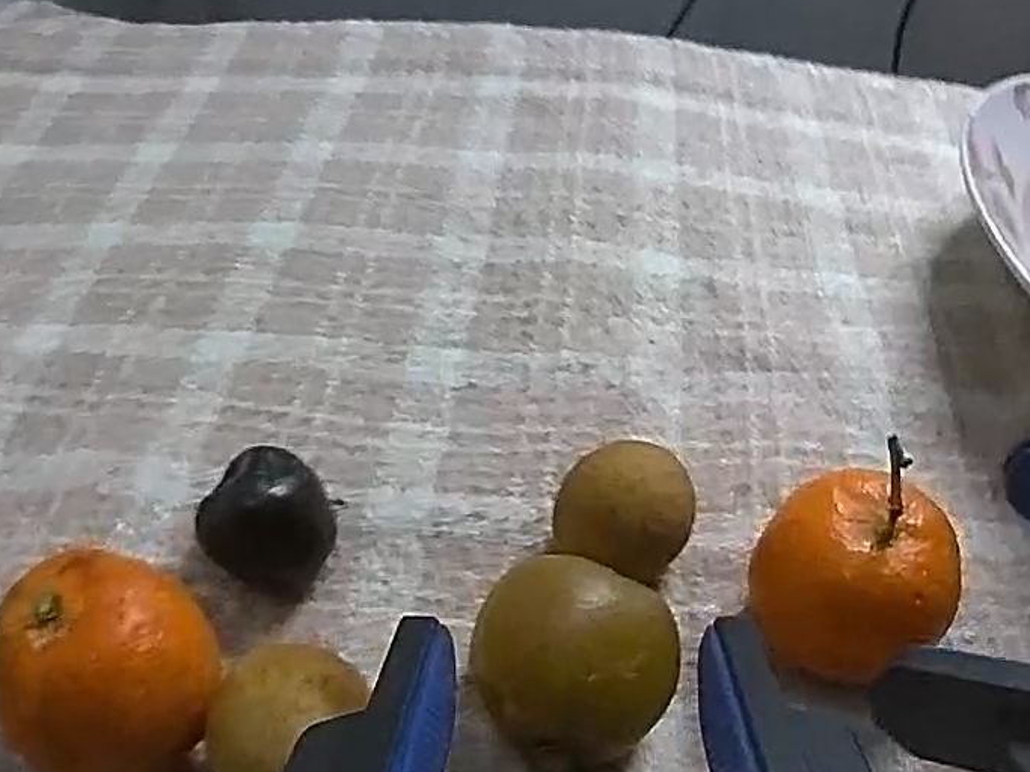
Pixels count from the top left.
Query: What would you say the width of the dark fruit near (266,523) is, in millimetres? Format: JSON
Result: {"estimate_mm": 24}
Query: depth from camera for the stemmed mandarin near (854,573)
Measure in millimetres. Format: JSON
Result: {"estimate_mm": 141}
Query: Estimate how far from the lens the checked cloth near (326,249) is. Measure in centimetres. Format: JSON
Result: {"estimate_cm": 22.1}
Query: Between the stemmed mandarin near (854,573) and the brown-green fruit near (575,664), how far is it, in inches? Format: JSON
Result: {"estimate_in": 1.8}
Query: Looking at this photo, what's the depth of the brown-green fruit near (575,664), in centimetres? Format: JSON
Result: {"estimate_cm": 13.4}
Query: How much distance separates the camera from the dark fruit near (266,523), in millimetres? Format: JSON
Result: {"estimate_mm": 152}
